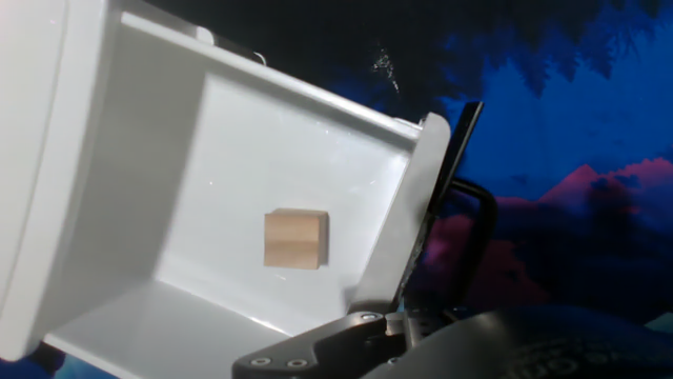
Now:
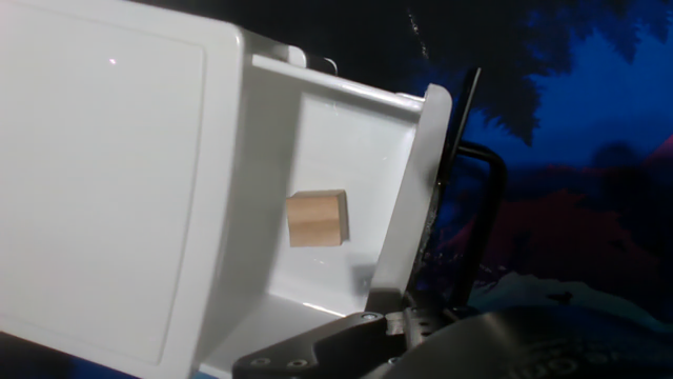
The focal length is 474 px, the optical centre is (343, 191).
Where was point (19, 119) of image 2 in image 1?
out of view
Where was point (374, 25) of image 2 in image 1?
[301, 27]
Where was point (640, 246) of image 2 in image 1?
[532, 279]
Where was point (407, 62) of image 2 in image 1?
[328, 68]
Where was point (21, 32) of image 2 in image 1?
out of view
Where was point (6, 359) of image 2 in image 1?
out of view
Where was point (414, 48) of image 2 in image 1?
[337, 55]
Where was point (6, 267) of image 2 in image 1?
out of view
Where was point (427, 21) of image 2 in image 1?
[351, 30]
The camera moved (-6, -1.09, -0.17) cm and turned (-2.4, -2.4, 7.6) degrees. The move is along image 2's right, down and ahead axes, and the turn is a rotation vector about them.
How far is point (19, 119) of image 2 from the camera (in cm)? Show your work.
In image 1: out of view, so can't triangulate
Depth by eye: about 22.8 cm
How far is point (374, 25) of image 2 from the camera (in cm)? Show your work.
In image 1: (301, 27)
Lens distortion: small
Without the rotation = (301, 27) rotated by (2.4, 2.4, -7.6) degrees = (298, 11)
Parallax in x = 298 - 374 = -76 px
Pixels from centre = 298 - 343 = -45 px
Depth = (focal length * move right - pixels from centre * move ahead) / parallax = (474 * (-6) - (-45) * (-0.17)) / (-76) = (-2844 - 7.65) / (-76) = -2851.65 / (-76) = 37.5 cm
